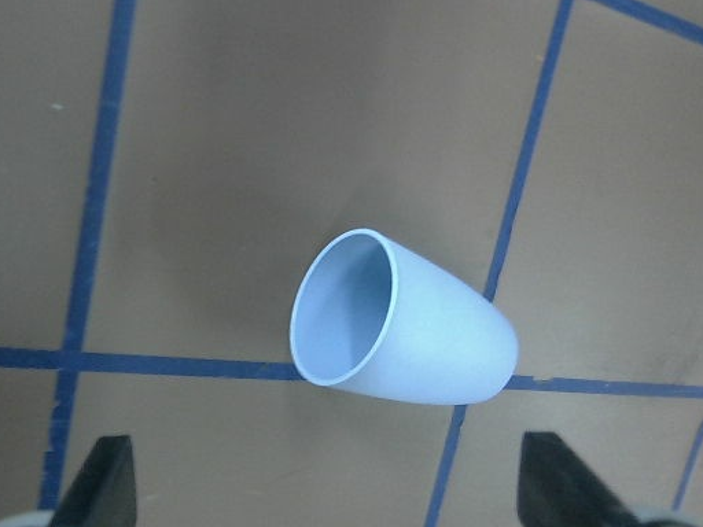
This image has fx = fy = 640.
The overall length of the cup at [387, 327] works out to 4.5 inches.
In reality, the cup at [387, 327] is 2.6 inches wide.
